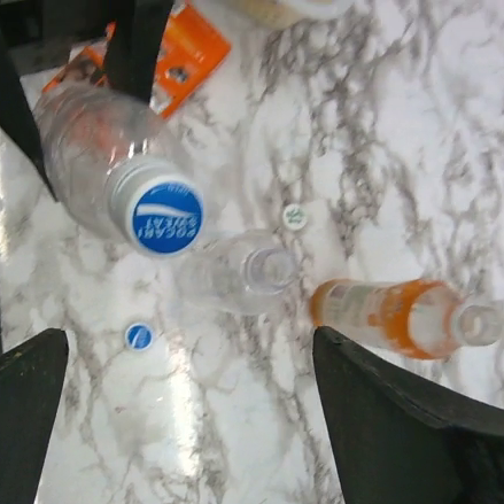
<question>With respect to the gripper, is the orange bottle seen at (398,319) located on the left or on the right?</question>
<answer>From the hand's current position, the orange bottle seen at (398,319) is to the right.</answer>
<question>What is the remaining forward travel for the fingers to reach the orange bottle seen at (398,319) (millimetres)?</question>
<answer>The axial distance from the jaws to the orange bottle seen at (398,319) is 116 mm.</answer>
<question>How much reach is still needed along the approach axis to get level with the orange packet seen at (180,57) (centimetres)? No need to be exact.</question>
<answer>The gripper's remaining advance to be level with the orange packet seen at (180,57) is 38 cm.</answer>
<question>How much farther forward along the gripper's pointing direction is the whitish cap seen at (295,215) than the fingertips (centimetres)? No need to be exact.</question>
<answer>The remaining forward travel before the fingers are even with the whitish cap seen at (295,215) is 29 cm.</answer>
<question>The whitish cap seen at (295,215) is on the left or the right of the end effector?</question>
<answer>The whitish cap seen at (295,215) is positioned to the gripper's right.</answer>
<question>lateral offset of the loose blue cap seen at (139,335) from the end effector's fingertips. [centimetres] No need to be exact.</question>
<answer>The lateral move that lines the hand up with the loose blue cap seen at (139,335) is 6 cm left.</answer>
